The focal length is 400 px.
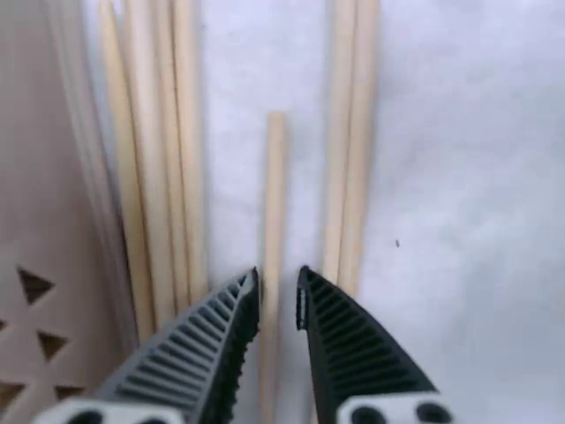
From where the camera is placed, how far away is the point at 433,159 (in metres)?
0.114

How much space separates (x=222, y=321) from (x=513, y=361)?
0.097 meters

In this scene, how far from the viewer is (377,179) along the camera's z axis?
4.63 inches

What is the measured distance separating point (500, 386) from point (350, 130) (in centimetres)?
10.3

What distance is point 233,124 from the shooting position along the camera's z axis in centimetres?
14.2

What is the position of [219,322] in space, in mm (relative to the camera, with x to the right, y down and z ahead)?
(-18, 37, 130)

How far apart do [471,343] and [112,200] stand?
0.135 metres

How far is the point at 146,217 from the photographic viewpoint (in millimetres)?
150

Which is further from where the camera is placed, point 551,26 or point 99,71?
point 99,71

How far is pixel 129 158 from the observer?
0.142m

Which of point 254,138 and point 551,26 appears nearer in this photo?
point 551,26

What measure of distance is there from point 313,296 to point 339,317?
1.4 centimetres

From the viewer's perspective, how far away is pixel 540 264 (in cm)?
12.1

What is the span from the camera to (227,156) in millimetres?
147

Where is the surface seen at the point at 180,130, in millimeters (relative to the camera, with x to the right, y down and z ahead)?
(-33, -27, 140)

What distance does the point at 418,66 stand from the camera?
107 mm

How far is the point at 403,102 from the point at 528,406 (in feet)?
0.380

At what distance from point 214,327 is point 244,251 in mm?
39

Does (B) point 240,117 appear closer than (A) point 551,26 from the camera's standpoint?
No

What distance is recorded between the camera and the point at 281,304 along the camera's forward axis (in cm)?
16.5

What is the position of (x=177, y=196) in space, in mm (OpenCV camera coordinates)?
(-36, -4, 148)
